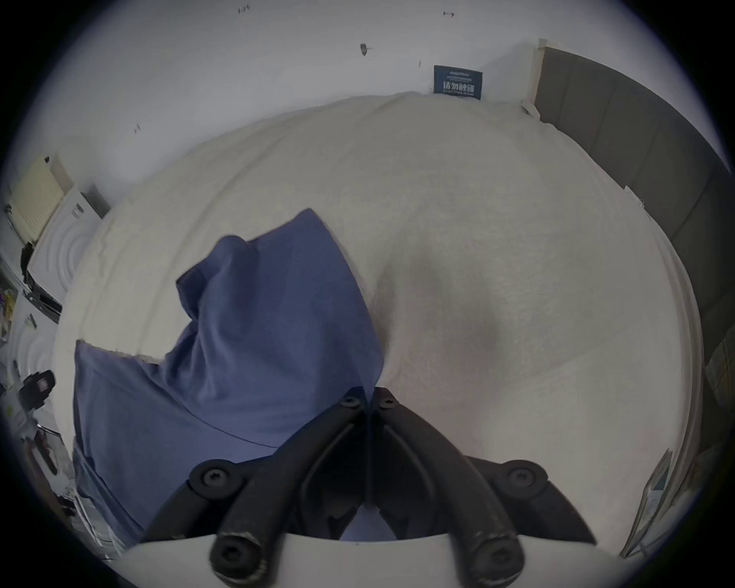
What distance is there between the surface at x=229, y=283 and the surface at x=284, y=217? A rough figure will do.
Best guess: 4 inches.
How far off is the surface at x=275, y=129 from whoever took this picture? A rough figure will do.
About 15 inches.
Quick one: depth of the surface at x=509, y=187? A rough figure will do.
8 inches, roughly.
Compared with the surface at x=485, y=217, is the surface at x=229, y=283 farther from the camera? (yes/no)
no
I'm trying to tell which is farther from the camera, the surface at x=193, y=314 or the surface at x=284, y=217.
The surface at x=284, y=217 is more distant.
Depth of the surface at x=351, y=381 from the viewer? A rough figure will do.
About 5 inches from the camera.
